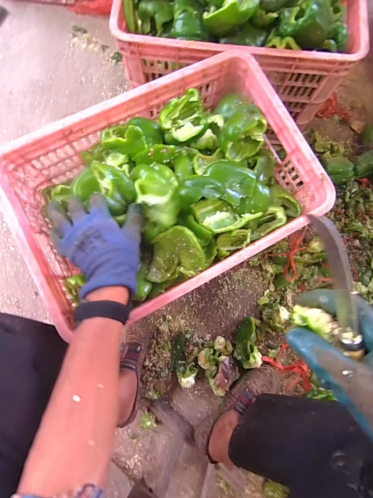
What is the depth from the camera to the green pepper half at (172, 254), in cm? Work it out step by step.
Edge pixels: (150, 262), (206, 261)
Actual span across the view ≈ 9.5 cm
Span in the image = √((206 - 150)² + (262 - 261)²) = 56 px
Focal length ≈ 240 px
Depth = focal length · actual span / span in the image = 240 · 9.5 / 56 = 40.7 cm
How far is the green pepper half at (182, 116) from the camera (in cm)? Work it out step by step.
Edge pixels: (174, 98), (190, 142)
Actual span across the view ≈ 8.4 cm
Span in the image = √((190 - 174)² + (142 - 98)²) = 47 px
Depth = focal length · actual span / span in the image = 240 · 8.4 / 47 = 42.9 cm
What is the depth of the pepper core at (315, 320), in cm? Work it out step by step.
Edge pixels: (292, 310), (338, 331)
Actual span across the view ≈ 4.7 cm
Span in the image = √((338 - 292)² + (331 - 310)²) = 51 px
Depth = focal length · actual span / span in the image = 240 · 4.7 / 51 = 22.1 cm
